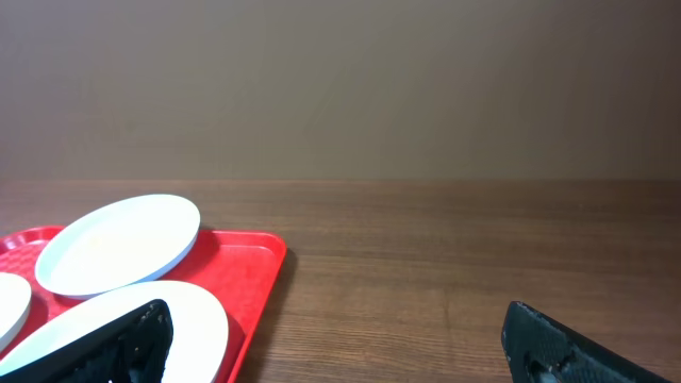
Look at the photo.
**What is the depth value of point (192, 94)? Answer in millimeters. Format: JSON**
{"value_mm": 587}

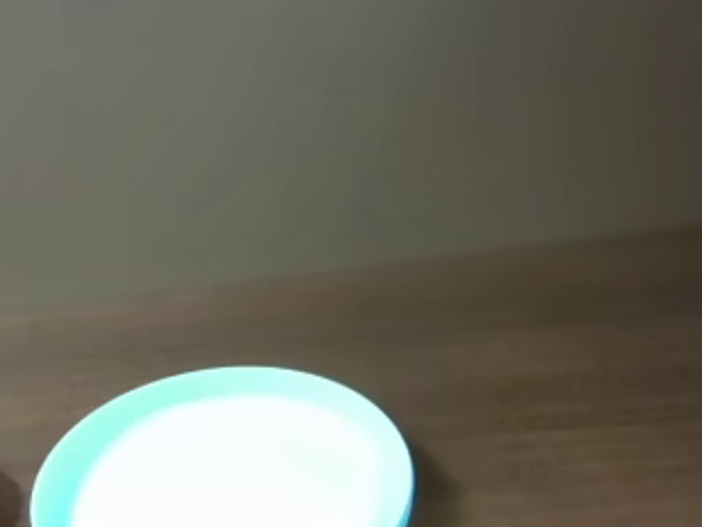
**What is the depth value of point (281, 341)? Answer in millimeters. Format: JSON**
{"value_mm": 519}

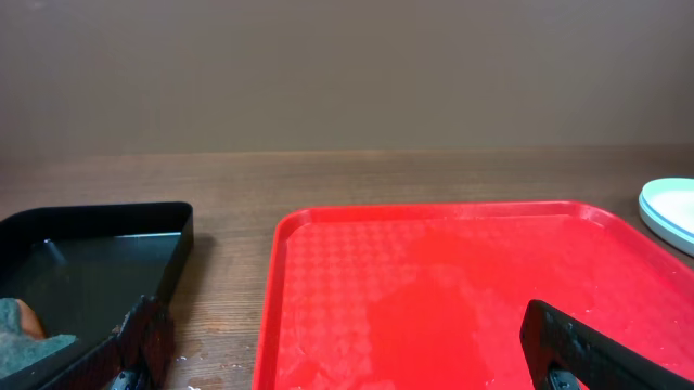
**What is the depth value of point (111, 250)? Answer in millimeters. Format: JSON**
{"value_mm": 368}

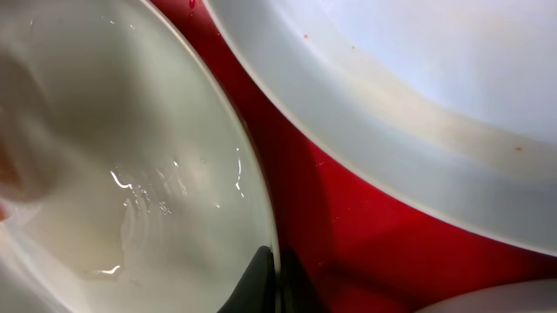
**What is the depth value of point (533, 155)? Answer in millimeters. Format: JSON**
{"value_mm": 63}

